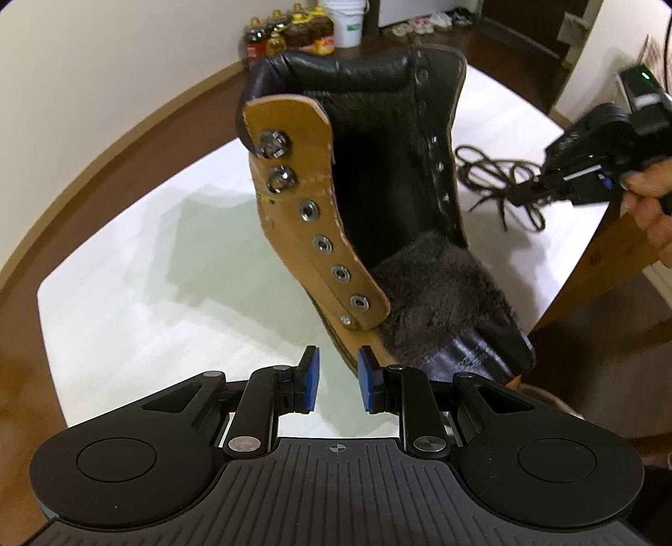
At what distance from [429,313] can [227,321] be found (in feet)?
0.560

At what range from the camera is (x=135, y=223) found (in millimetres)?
306

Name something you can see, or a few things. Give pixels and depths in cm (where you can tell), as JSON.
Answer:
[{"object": "white tabletop", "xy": [126, 293], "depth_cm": 27.1}, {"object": "boot", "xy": [361, 201]}]

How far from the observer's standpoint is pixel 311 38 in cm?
134.8

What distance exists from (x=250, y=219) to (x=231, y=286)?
0.074 m

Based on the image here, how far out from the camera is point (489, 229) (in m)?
0.307

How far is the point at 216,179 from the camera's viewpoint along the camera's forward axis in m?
0.333

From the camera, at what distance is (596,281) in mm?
461

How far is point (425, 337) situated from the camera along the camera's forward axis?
0.620ft

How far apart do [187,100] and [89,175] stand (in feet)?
2.282

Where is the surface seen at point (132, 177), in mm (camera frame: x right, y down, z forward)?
(-966, -467, 1215)

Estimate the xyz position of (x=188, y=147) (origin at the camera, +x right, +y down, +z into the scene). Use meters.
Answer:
(-0.690, -0.604, 1.270)

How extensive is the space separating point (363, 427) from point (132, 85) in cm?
179.5

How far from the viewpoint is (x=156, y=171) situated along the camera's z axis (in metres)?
1.218

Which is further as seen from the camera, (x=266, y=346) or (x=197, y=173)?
(x=197, y=173)

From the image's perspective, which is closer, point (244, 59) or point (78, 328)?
point (78, 328)

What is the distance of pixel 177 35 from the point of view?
1120 millimetres

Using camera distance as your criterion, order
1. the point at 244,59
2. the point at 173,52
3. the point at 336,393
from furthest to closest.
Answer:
the point at 244,59 > the point at 173,52 > the point at 336,393
